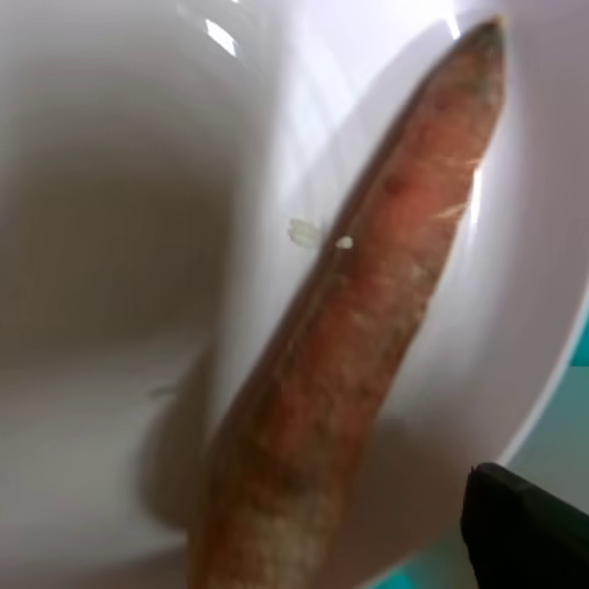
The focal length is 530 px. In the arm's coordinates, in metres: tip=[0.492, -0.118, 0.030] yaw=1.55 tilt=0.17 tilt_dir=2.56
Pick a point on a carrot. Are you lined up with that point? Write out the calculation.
Carrot: at (292, 436)
Going straight down, the gripper lands at: (221, 448)
Gap right in the image: about 0.012 m
Gap up in the image: about 0.006 m
Image right, in the arm's axes = (cos(yaw), sin(yaw)) = (cos(1.55), sin(1.55)) = (0.021, 1.000)
Image up, in the arm's axes = (-sin(yaw), cos(yaw)) = (-1.000, 0.021)
Move = gap right * image right + gap up * image up = 0.012 * (0.021, 1.000) + 0.006 * (-1.000, 0.021) = (-0.006, 0.012) m
New position = tip + move = (0.492, -0.118) + (-0.006, 0.012) = (0.486, -0.106) m
Length of the move = sqrt((-0.006)^2 + 0.012^2) = 0.013 m
Lined up (within 0.02 m)? 0.013 < 0.02, so yes
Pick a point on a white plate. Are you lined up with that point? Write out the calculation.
White plate: at (2, 169)
Going straight down, the gripper lands at: (221, 448)
Gap right in the image: about -0.041 m
Gap up in the image: about 0.053 m
Image right, in the arm's axes = (cos(yaw), sin(yaw)) = (cos(1.55), sin(1.55)) = (0.021, 1.000)
Image up, in the arm's axes = (-sin(yaw), cos(yaw)) = (-1.000, 0.021)
Move = gap right * image right + gap up * image up = -0.041 * (0.021, 1.000) + 0.053 * (-1.000, 0.021) = (-0.054, -0.040) m
New position = tip + move = (0.492, -0.118) + (-0.054, -0.040) = (0.438, -0.158) m
Length of the move = sqrt((-0.054)^2 + (-0.040)^2) = 0.067 m
Lined up (within 0.02 m)? 0.067 >= 0.02, so no
